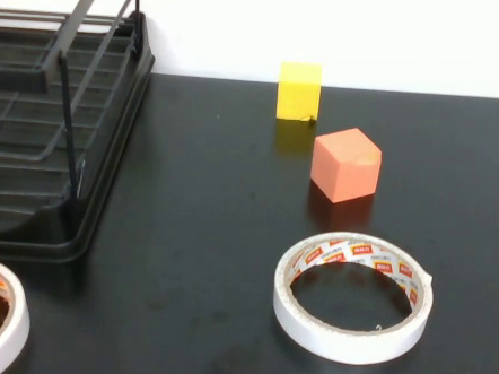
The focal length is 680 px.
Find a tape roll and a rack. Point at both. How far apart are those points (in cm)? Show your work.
Tape roll: pixel (342, 346), depth: about 37.8 cm
Rack: pixel (16, 112), depth: about 54.6 cm
Offset across the image: about 28.7 cm
Depth offset = 54.6 - 37.8 = 16.8 cm
Total distance = sqrt(offset across the image^2 + depth offset^2) = sqrt(28.7^2 + 16.8^2) = 33.3 cm
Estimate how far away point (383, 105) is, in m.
0.612
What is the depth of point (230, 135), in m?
0.560
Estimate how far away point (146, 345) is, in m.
0.387
